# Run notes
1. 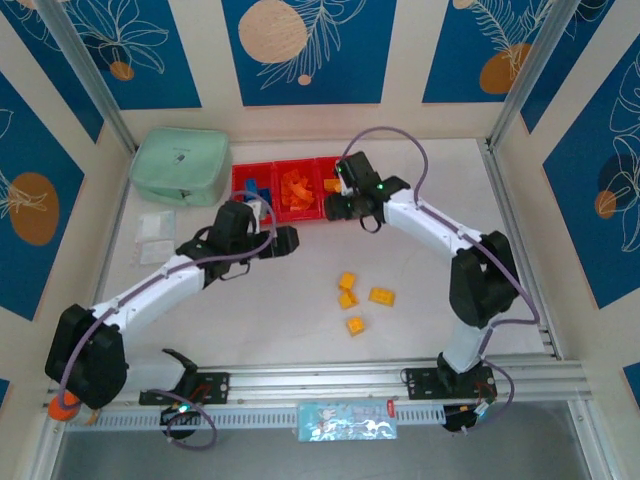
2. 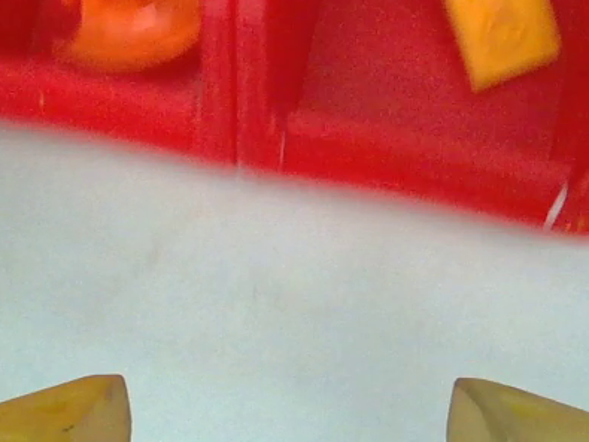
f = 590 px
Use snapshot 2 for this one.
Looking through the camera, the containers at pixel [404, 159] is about 18.6 centimeters away.
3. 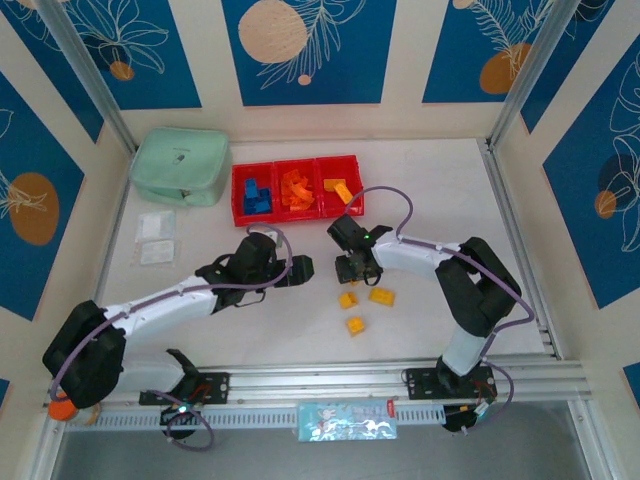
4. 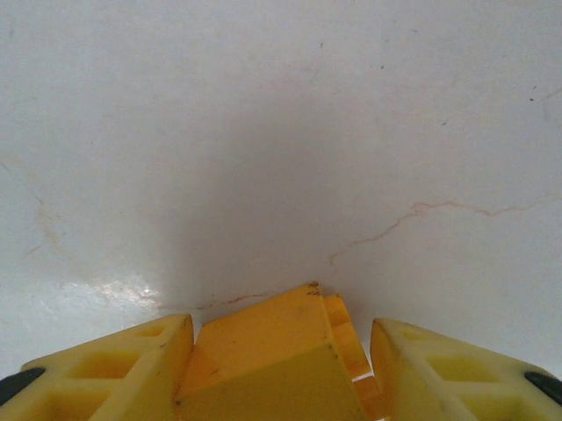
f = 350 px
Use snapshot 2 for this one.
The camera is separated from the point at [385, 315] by 22.5 centimeters.
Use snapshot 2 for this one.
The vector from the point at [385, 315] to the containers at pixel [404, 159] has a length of 6.8 centimeters.
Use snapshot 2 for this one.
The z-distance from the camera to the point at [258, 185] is 23.5 centimeters.
